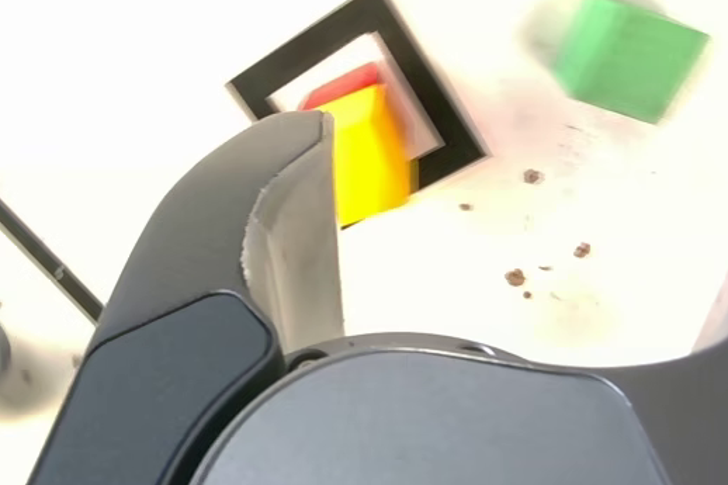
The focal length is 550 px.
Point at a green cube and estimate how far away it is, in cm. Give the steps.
Position in the image: (627, 58)
Opposite edges: (568, 35), (682, 84)
Apparent span = √((682 - 568)² + (84 - 35)²) = 124 px
True span ≈ 5.2 cm
Distance from the camera = focal length · true span / apparent span = 550 · 5.2 / 124 = 23.1 cm
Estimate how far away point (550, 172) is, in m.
0.286
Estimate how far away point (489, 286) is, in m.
0.321
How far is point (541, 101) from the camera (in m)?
0.271
